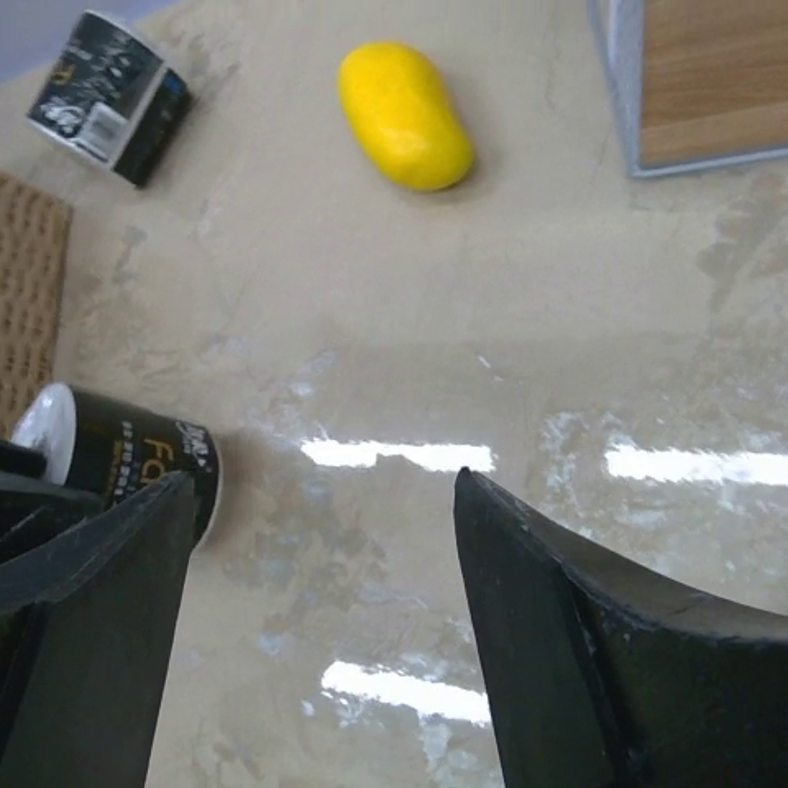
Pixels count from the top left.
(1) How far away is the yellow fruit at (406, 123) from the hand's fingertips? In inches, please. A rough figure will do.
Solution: 12 inches
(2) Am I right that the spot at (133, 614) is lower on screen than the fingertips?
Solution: yes
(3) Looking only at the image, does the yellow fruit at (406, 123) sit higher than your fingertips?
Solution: yes
